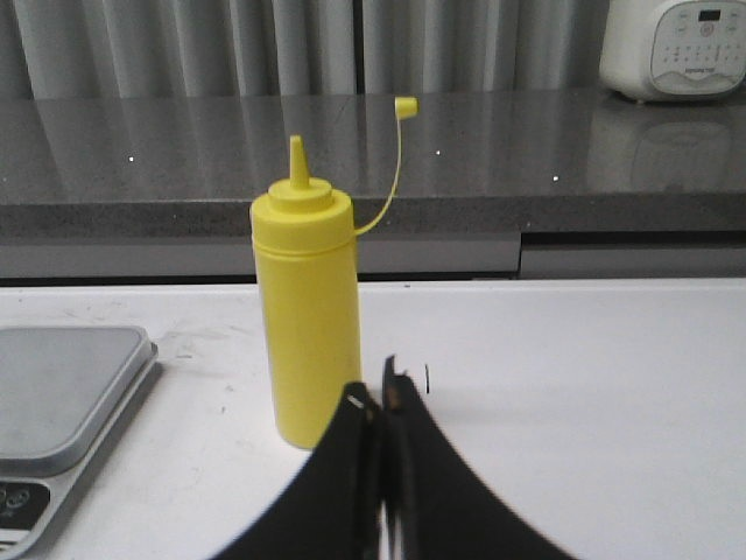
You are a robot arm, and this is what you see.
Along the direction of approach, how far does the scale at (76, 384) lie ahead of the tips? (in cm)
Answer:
roughly 24.8 centimeters
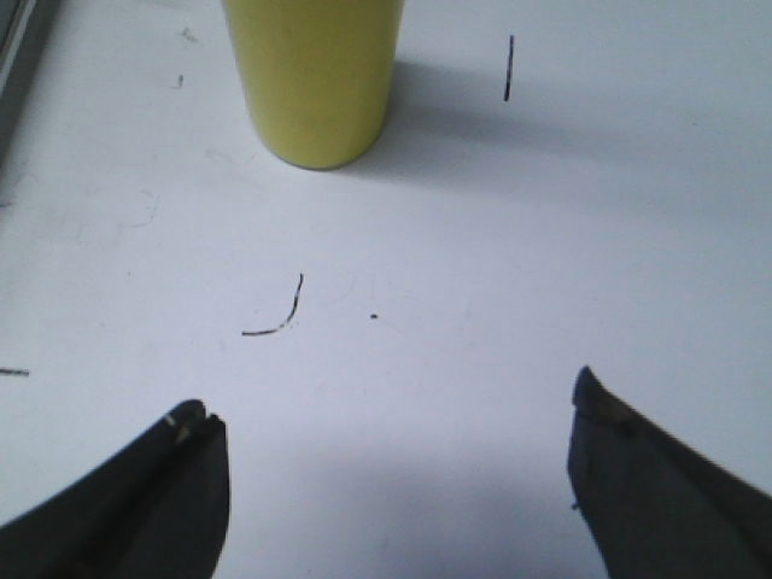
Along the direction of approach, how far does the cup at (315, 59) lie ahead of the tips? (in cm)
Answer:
roughly 10.1 centimeters
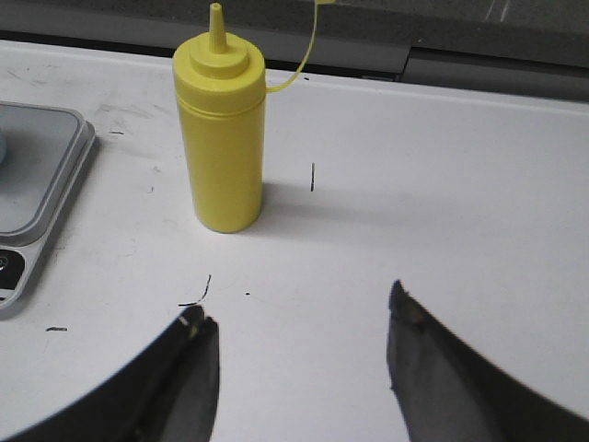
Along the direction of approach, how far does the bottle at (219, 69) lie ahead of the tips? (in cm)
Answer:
roughly 19.8 centimeters
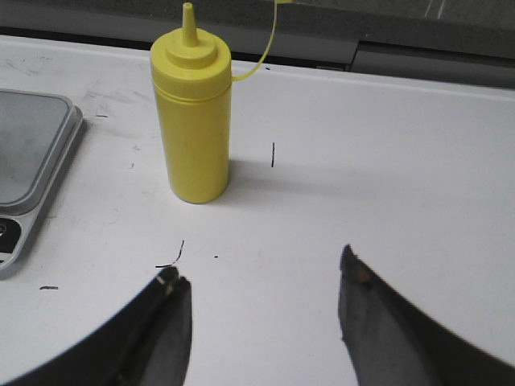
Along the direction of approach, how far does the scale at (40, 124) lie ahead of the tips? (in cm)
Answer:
roughly 30.6 centimeters
